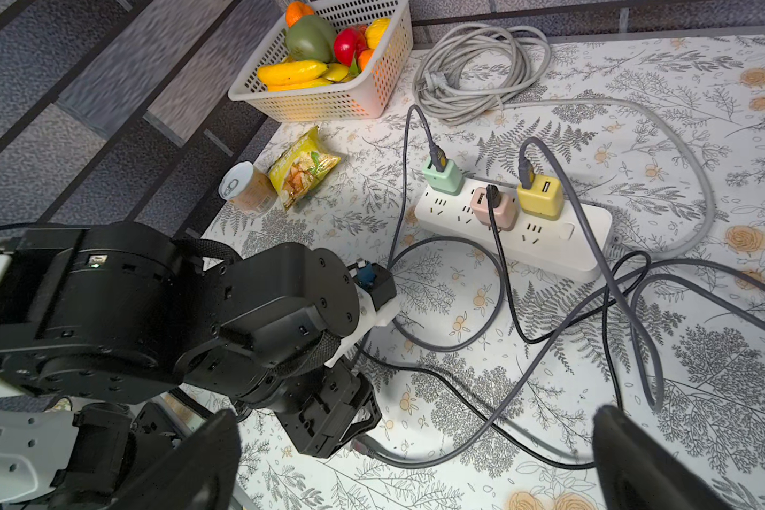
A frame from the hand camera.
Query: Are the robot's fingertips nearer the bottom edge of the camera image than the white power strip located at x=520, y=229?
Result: yes
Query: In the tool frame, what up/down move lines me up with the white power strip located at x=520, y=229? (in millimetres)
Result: 100 down
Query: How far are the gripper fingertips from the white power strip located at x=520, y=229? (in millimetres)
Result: 337
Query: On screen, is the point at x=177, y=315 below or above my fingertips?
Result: above
